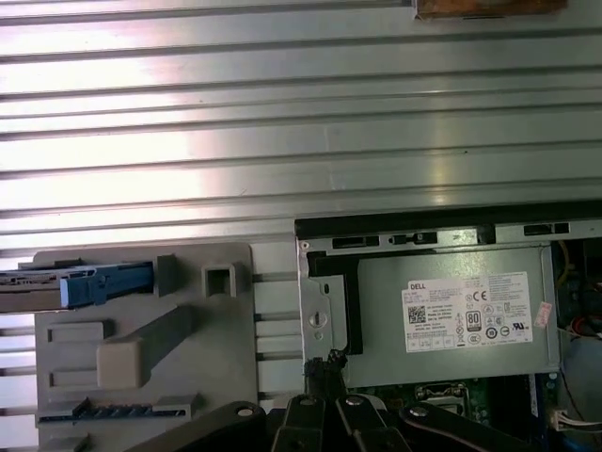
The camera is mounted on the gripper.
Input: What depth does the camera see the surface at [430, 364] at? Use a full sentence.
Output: The camera's distance to the surface at [430, 364] comes out to 0.220 m.
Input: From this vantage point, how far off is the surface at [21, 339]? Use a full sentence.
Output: The surface at [21, 339] appears at a camera distance of 0.373 m.
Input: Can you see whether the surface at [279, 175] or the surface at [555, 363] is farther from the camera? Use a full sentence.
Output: Comparing the surface at [555, 363] and the surface at [279, 175], the more distant object is the surface at [279, 175].
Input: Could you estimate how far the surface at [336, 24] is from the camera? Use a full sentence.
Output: The distance from the camera to the surface at [336, 24] is 0.383 m.
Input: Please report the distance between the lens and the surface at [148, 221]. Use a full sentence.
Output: The depth of the surface at [148, 221] is 0.378 m.
